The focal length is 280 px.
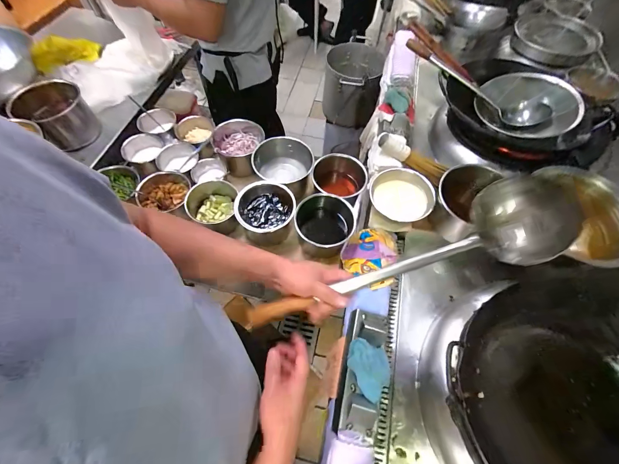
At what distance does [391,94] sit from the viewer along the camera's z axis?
39.18 inches

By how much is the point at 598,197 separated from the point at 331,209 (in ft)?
2.124

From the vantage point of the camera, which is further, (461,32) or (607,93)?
(461,32)

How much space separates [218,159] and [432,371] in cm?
78.9

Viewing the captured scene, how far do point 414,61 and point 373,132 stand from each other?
1.737ft

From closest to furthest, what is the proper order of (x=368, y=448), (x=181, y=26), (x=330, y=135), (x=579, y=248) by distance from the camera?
(x=368, y=448) < (x=579, y=248) < (x=181, y=26) < (x=330, y=135)

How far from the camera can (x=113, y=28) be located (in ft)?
3.626

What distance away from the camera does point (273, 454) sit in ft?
1.171

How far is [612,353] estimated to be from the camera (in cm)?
56.0

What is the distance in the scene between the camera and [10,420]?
0.459 ft

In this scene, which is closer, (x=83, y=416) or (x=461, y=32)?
(x=83, y=416)

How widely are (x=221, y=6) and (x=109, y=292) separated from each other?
0.792 m

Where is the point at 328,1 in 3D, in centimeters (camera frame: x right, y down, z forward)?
(15.0, -178.4, 218.2)

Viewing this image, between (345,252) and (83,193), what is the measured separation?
2.091ft

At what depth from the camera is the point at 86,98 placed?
0.854 meters

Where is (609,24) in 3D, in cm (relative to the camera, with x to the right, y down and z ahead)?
(115.6, -80.2, 108.6)

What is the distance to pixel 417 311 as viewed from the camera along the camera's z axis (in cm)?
80.3

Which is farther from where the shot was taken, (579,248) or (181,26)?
(181,26)

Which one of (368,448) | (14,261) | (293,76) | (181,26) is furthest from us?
(293,76)

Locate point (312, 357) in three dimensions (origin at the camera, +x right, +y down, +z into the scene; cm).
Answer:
(1.8, 60.5, 136.2)

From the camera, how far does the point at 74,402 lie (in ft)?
0.555

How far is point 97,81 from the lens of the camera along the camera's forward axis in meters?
0.848

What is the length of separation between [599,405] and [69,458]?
83.5 centimetres
